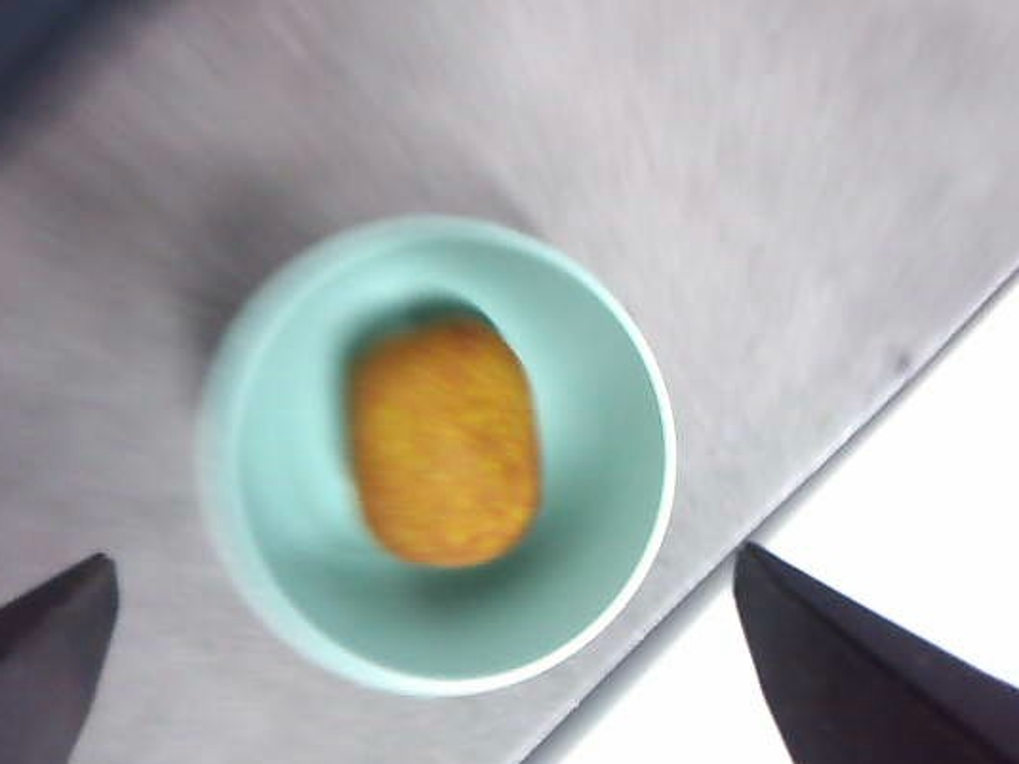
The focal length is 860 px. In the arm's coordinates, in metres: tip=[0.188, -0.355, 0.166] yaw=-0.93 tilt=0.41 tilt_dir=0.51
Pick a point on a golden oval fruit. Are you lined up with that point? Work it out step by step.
Golden oval fruit: at (444, 441)
Where the gripper would land: (412, 496)
Error right in the picture ≈ 0.009 m
Error up in the picture ≈ 0.015 m
Picture right, in the arm's axes = (cos(yaw), sin(yaw)) = (cos(-0.93), sin(-0.93)) = (0.598, -0.802)
Picture up, in the arm's axes = (-sin(yaw), cos(yaw)) = (0.802, 0.598)
Move = error right × picture right + error up × picture up = 0.009 × (0.598, -0.802) + 0.015 × (0.802, 0.598) = (0.017, 0.002) m
New position = tip + move = (0.188, -0.355) + (0.017, 0.002) = (0.205, -0.353) m
Length of the move = √(0.017² + 0.002²) = 0.017 m
Lined up (within 0.02 m)? 0.017 < 0.02, so yes
